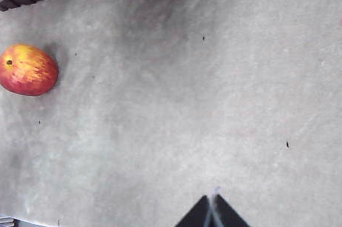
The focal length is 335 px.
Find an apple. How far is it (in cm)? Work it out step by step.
Position in the image: (27, 71)
Edge pixels: (19, 94), (35, 46)
Size in the image = √((35 − 19)² + (94 − 46)²) = 51 px
True size ≈ 7.2 cm
Distance from the camera = focal length × true size / size in the image = 335 × 7.2 / 51 = 47.3 cm
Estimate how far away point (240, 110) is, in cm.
37.6
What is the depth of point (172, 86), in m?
0.42
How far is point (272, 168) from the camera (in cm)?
35.4
